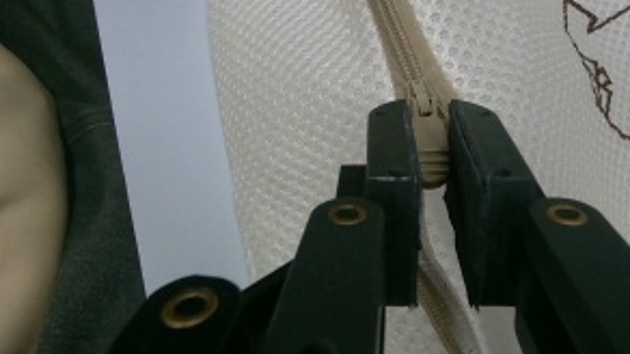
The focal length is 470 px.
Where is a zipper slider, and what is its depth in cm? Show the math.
Position in the image: (430, 126)
Endpoints: (421, 81), (441, 182)
Size in the image = √((441 - 421)² + (182 - 81)²) = 103 px
True size ≈ 2.3 cm
Distance = focal length · true size / size in the image = 470 · 2.3 / 103 = 10.5 cm
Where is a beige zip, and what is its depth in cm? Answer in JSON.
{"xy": [421, 83], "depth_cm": 10.3}
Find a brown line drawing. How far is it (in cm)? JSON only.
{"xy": [596, 72], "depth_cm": 17.3}
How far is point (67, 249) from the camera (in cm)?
22.4
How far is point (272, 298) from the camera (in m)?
0.064
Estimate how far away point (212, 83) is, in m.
0.173
